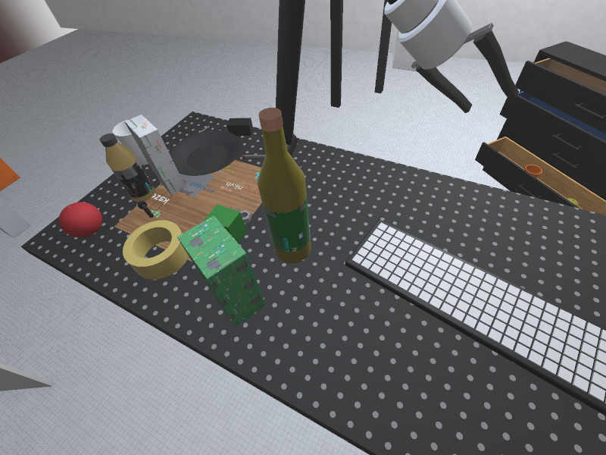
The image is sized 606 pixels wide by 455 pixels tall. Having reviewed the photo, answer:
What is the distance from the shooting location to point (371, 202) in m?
0.71

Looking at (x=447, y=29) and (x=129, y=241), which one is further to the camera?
(x=129, y=241)

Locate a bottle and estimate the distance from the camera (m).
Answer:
[127, 169], 0.690 m

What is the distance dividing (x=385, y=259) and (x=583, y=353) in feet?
1.03

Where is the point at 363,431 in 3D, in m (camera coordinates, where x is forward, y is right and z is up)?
(0.436, 0.084, -0.283)

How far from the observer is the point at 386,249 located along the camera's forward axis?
1.980 ft

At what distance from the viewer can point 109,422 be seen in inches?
47.70

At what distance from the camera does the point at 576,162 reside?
1.42 m

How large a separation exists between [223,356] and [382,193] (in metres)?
0.47

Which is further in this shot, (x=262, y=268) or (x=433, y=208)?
(x=433, y=208)

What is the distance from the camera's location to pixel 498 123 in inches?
87.40

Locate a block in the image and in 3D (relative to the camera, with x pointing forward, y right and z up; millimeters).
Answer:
(240, 127), at (882, -175, 282)

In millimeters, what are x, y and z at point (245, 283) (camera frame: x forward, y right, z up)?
(481, -89, -85)

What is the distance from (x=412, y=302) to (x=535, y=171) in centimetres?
148.4

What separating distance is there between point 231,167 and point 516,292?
67.1cm

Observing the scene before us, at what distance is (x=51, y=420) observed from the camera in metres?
1.23

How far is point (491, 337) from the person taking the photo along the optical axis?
48.6cm

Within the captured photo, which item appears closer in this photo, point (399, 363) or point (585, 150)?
point (399, 363)

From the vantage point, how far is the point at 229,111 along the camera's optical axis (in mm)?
2587
